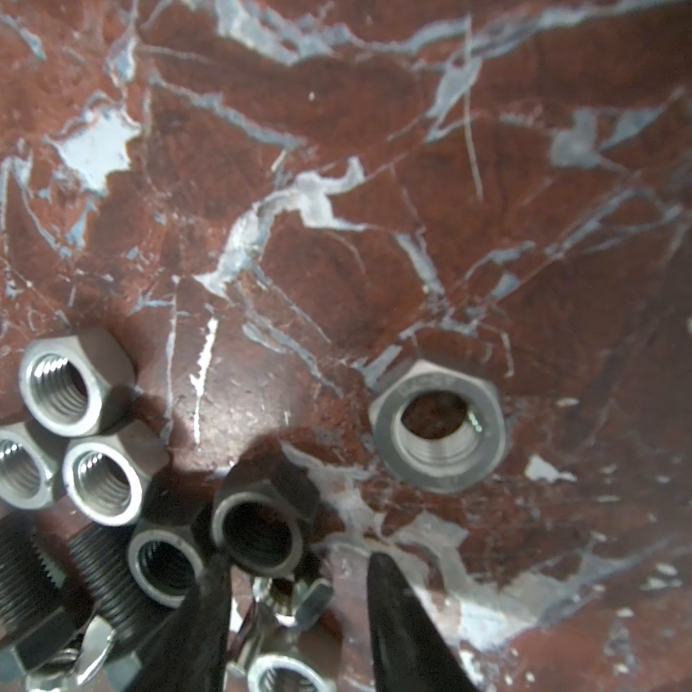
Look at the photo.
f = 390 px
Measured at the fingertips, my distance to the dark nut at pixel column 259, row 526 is 1.3 cm.
